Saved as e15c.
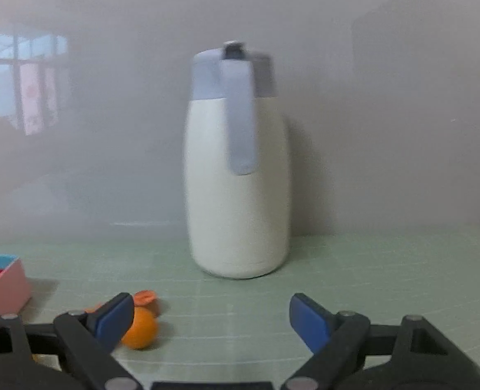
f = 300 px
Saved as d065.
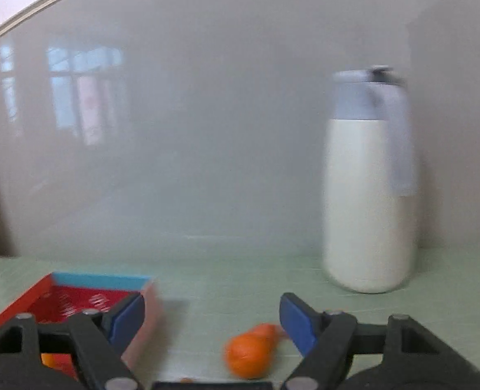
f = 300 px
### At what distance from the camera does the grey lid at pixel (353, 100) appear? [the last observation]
30.7 centimeters

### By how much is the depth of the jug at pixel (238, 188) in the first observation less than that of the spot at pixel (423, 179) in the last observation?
9.8 centimeters

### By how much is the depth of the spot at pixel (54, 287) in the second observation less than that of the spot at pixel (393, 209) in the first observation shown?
12.1 centimeters

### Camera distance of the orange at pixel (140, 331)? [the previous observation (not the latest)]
23.4 centimeters

